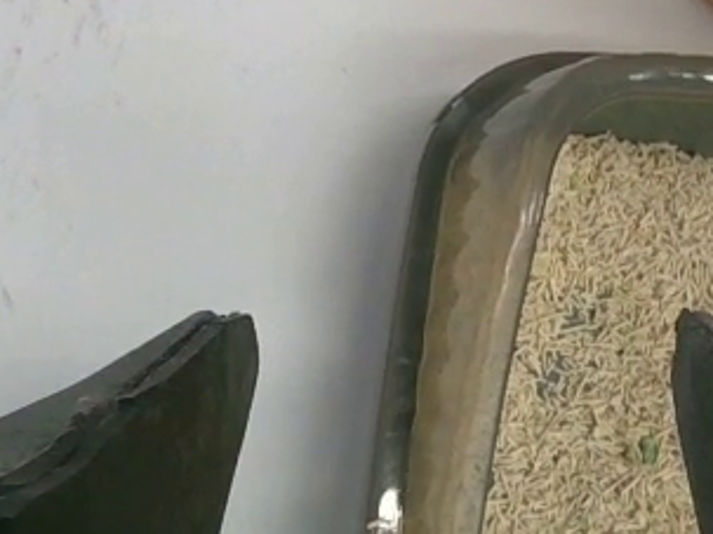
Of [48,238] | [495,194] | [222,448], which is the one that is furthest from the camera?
[48,238]

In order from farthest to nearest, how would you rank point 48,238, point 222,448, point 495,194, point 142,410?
point 48,238
point 495,194
point 222,448
point 142,410

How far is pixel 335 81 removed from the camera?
38.6 centimetres

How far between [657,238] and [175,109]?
204 millimetres

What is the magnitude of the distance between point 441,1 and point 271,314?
0.156 m

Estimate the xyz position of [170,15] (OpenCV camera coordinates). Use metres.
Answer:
(-0.075, -0.103, 0.382)

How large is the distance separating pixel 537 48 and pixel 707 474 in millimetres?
306

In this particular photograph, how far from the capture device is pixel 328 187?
0.376 meters

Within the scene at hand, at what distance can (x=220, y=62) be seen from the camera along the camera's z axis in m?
0.381

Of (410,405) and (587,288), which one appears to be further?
(587,288)

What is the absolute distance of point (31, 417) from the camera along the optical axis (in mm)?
102

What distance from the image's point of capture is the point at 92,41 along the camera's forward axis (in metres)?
0.376

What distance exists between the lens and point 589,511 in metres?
0.351

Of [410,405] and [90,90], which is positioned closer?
[410,405]

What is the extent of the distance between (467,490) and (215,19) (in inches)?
8.70

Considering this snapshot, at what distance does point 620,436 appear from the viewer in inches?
14.06

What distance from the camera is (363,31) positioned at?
392mm

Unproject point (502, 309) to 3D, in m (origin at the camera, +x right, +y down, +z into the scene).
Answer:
(0.044, 0.013, 0.276)

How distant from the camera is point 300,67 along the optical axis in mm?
385

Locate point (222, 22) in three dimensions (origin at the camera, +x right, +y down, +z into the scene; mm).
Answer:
(-55, -101, 384)

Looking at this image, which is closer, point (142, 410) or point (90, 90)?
point (142, 410)

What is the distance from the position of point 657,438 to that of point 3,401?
24.5cm

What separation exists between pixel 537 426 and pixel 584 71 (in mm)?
145
